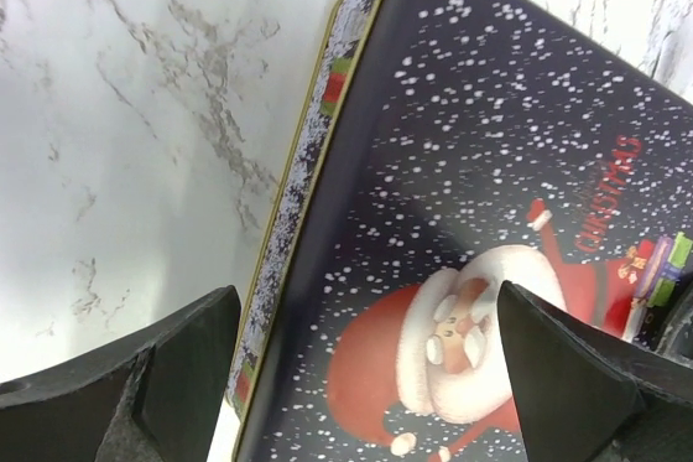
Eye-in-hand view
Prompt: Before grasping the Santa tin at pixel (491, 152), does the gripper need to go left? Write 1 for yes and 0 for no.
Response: 0

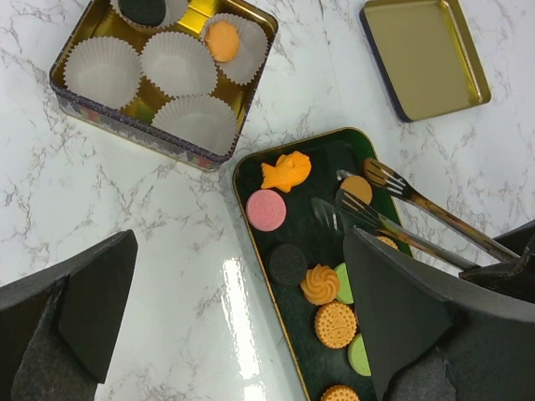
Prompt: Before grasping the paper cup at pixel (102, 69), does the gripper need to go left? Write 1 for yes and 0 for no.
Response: 1

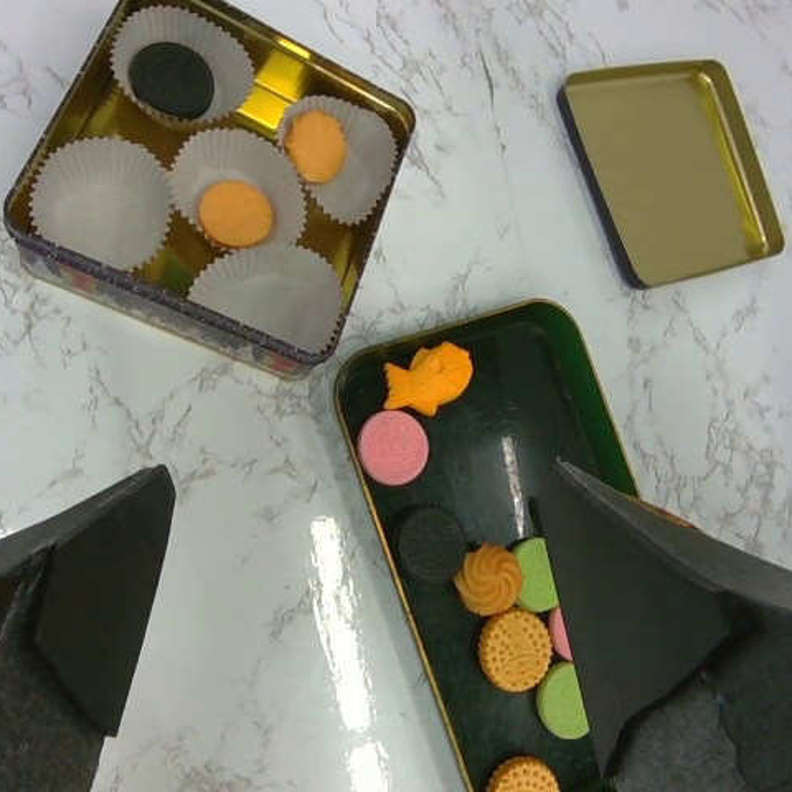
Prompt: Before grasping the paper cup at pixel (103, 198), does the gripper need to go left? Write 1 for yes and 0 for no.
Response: 1

